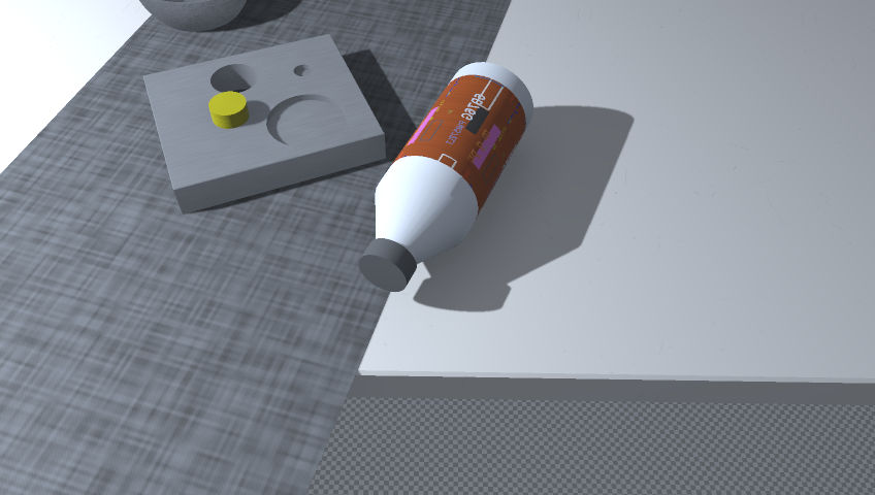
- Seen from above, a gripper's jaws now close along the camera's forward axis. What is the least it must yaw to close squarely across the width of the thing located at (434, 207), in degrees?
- roughly 66°
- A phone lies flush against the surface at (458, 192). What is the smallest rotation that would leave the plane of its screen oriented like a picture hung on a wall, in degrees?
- roughly 45°
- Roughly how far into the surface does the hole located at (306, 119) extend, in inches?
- roughly 0.2 inches
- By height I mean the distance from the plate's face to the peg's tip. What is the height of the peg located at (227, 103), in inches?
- roughly 0.5 inches
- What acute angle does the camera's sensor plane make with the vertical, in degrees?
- roughly 51°
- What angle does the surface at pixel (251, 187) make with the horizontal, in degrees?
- roughly 90°
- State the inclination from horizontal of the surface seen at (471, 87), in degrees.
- roughly 10°
